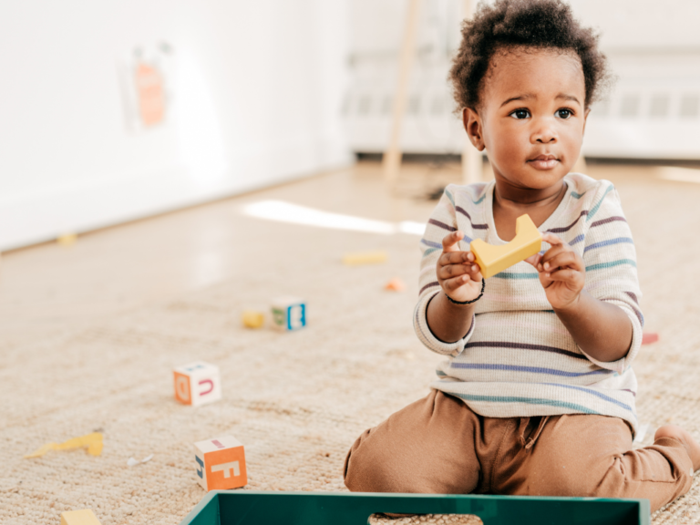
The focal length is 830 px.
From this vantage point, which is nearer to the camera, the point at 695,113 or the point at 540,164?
the point at 540,164

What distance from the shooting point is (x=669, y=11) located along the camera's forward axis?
2.60 metres

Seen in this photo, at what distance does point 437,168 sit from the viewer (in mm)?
2925

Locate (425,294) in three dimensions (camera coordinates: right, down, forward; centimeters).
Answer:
(7, 3, 81)

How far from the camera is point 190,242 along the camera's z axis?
2.11 m

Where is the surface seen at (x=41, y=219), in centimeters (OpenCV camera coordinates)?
(-80, -11, 220)

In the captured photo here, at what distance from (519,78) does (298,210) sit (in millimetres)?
1711

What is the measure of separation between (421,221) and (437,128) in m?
1.02

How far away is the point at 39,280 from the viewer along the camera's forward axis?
6.05 feet

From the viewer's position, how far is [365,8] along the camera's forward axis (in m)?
3.14

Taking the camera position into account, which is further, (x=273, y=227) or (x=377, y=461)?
(x=273, y=227)

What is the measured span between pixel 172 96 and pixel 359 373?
1627 millimetres

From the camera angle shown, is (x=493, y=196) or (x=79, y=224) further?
(x=79, y=224)

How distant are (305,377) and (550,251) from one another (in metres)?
0.56

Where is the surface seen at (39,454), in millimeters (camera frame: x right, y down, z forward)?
(-356, 220, 971)

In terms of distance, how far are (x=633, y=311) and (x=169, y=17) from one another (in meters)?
2.07

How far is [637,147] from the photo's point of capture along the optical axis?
2.74 metres

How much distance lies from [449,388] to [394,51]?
249 cm

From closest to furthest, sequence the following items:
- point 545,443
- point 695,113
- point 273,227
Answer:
point 545,443, point 273,227, point 695,113

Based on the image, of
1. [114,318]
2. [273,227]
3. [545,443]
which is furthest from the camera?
[273,227]

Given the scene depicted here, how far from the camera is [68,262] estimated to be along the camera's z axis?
1987mm

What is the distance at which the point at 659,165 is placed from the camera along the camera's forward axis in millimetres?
2767

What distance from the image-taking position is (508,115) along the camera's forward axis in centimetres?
75
